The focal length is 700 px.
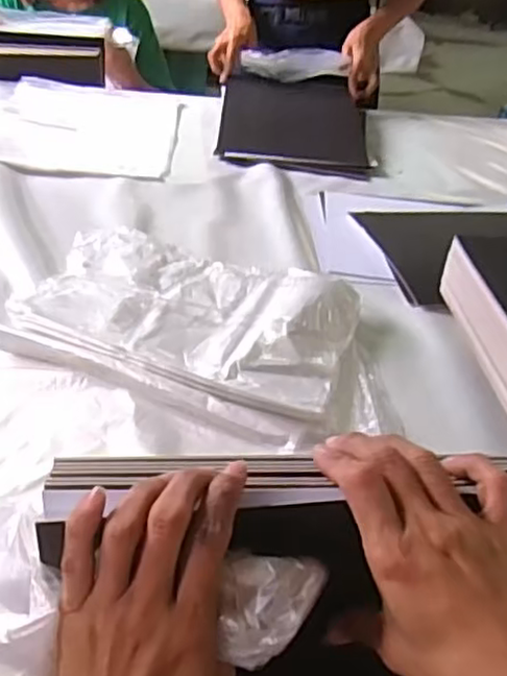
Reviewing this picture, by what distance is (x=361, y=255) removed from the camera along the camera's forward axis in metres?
0.897

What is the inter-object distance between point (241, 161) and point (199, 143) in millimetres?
107

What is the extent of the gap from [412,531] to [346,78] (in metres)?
1.181

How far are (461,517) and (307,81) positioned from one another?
117.9cm

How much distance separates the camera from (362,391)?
67.3 cm

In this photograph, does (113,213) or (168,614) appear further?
(113,213)

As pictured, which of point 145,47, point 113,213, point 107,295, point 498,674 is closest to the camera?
point 498,674

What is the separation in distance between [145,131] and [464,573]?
103.0 centimetres

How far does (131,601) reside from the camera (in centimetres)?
30.0

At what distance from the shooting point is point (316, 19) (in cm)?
134.0

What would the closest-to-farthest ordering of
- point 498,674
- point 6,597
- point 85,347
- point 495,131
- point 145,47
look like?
point 498,674 → point 6,597 → point 85,347 → point 495,131 → point 145,47

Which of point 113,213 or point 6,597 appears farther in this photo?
point 113,213

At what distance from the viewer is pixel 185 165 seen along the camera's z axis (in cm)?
108.7

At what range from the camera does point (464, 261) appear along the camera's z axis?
2.277ft

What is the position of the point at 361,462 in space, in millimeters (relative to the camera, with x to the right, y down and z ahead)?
(51, 59, 335)

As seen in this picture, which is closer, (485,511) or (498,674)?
(498,674)

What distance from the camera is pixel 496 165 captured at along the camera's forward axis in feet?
4.476

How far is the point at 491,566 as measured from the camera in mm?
314

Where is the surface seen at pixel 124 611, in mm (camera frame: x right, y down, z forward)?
(-56, 119, 299)

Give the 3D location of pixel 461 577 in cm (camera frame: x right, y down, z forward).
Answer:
(8.9, 10.3, 30.6)

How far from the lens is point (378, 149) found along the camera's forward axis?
1.246 m

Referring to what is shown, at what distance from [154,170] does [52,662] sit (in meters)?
0.845

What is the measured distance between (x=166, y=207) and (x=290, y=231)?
0.176 metres
